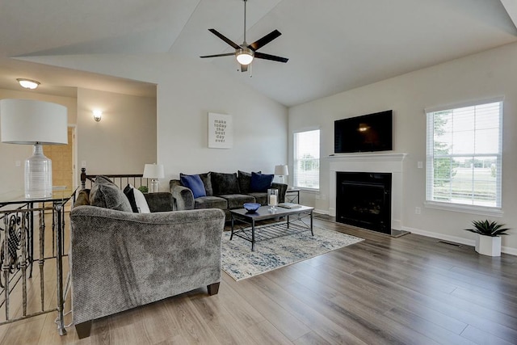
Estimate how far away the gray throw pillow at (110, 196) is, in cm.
188.1
